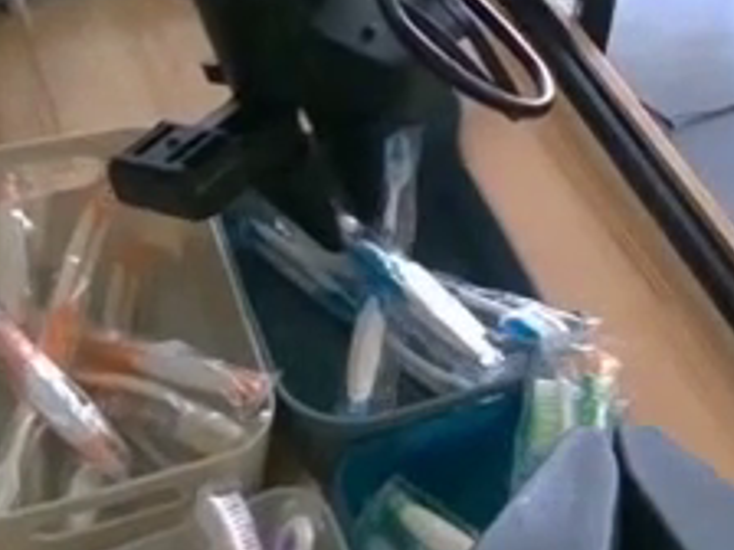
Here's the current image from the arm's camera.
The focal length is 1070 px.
**Question:** In this picture, how far from the camera is the spot at pixel (548,296)?
**Answer:** 57.9 centimetres

**Question:** In this image, which is closer: the spot at pixel (594,21) or the spot at pixel (706,18)?
**Answer:** The spot at pixel (594,21)

**Question:** distance from camera to the spot at pixel (273,440)?
**Answer:** 44.5 centimetres

**Question:** Which is further off, the spot at pixel (24,368) or the spot at pixel (725,165)?
**Answer:** The spot at pixel (725,165)

**Question:** Estimate the real-world distance between the spot at pixel (273,440) and the spot at pixel (158,73).
**Answer:** 32.2 centimetres

